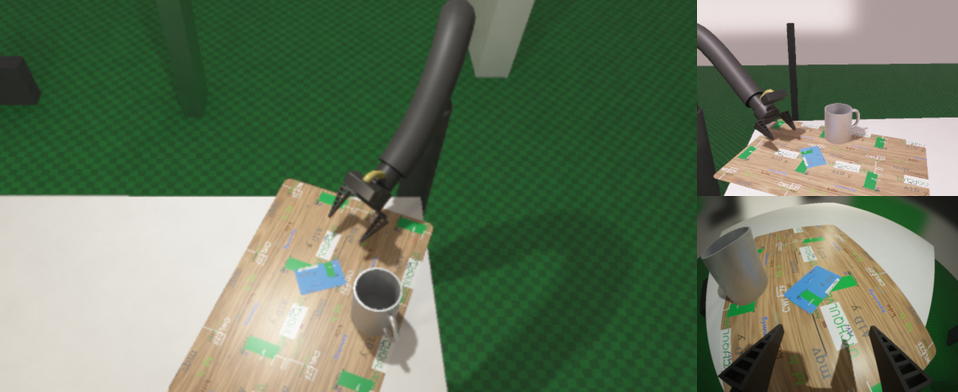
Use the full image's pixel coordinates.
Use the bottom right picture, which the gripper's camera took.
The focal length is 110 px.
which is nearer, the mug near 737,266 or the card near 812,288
the mug
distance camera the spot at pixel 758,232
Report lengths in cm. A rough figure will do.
about 33 centimetres
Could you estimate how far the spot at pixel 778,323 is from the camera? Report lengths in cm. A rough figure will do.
about 13 centimetres
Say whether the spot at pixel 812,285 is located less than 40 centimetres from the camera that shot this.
yep
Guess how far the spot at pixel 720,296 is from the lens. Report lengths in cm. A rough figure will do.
about 15 centimetres
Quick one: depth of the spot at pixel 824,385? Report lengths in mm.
about 91 millimetres
